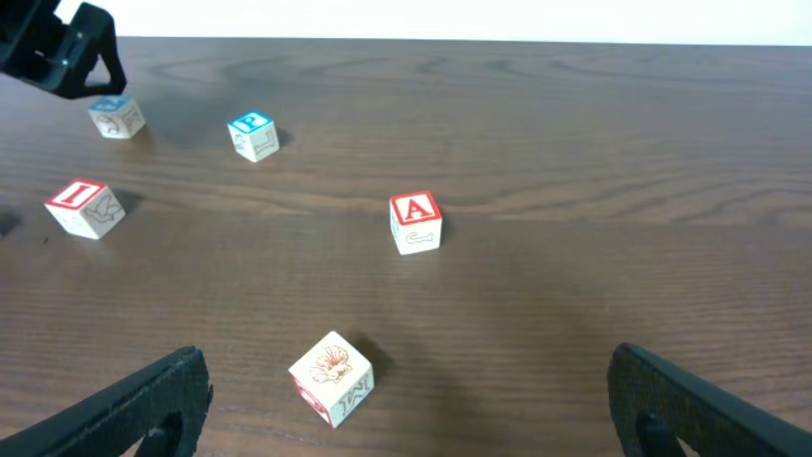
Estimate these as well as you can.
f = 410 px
Find the left/right offset of the block at (331, 373) relative to the tips of the gripper.
A: right 3.5cm B: left 3.5cm

B: left 3.5cm

how far left or right do the fingers have to go to be in line with the cube at (415, 217)

right 0.8cm

